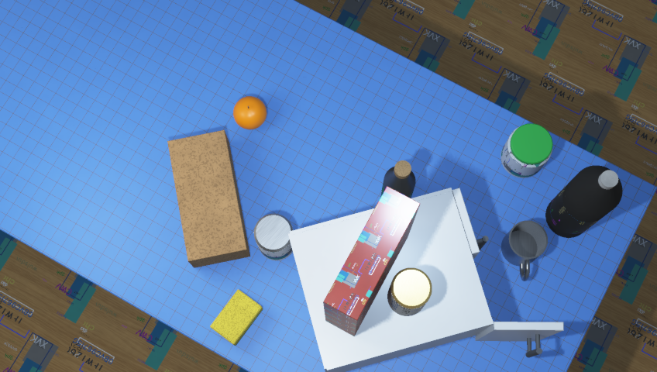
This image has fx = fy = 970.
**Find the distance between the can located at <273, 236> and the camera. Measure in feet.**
6.0 feet

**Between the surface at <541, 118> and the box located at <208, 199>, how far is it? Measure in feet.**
3.8 feet

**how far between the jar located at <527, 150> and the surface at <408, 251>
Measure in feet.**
1.1 feet

